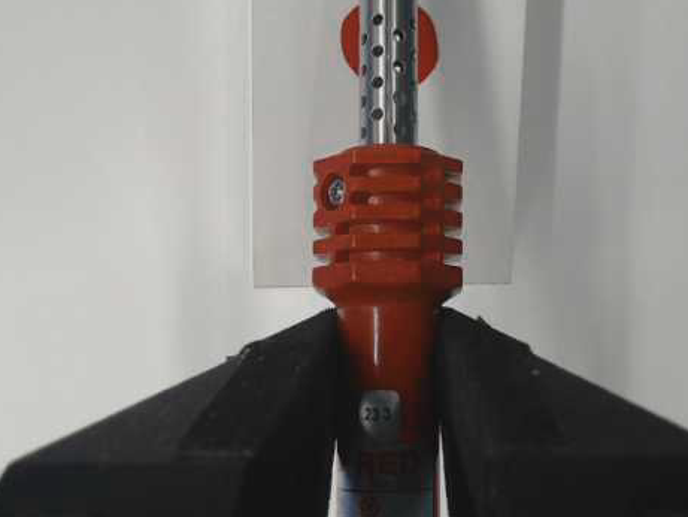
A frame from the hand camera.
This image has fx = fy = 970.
The depth of the spot at (145,335) is 0.219 m.
The distance from the camera to the soldering iron at (384,244) comes out to 0.146 m.
A straight line from the soldering iron at (384,244) to the spot at (602,162) would be 0.098 m long.
The spot at (675,302) lies at roughly 0.234 m from the camera.
Going straight from the spot at (661,21) to the spot at (675,302) covers 0.067 m.
The distance between the lens and the spot at (661,21) is 0.221 m.
The distance separating the spot at (145,335) and the spot at (432,214) is roughly 0.092 m.
